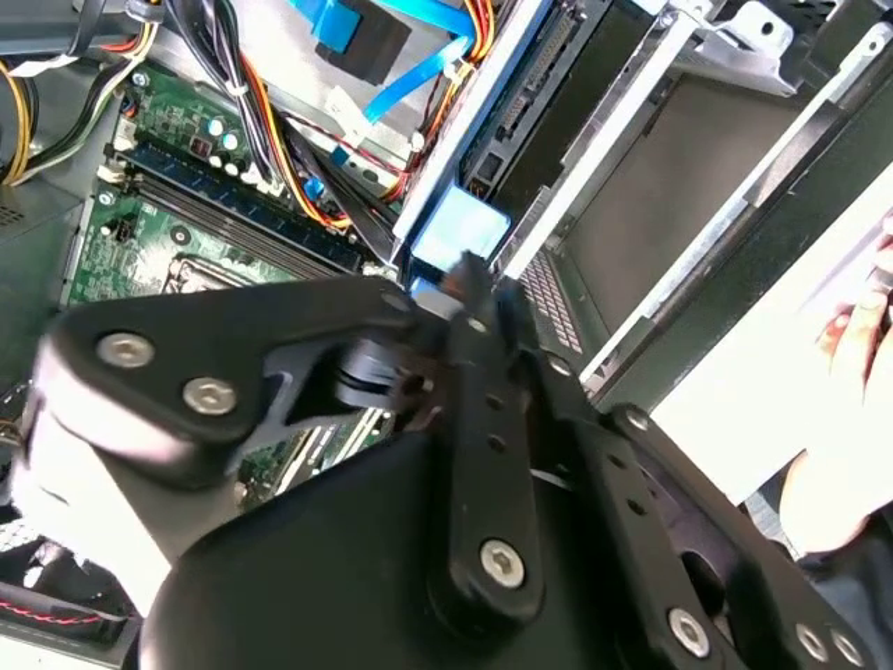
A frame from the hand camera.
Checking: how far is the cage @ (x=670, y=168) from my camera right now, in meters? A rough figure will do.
0.25 meters
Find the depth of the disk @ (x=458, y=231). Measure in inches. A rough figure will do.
7 inches
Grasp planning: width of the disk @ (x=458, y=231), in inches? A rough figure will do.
1 inch
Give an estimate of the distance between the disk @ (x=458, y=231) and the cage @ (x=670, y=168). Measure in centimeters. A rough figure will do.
13 centimeters
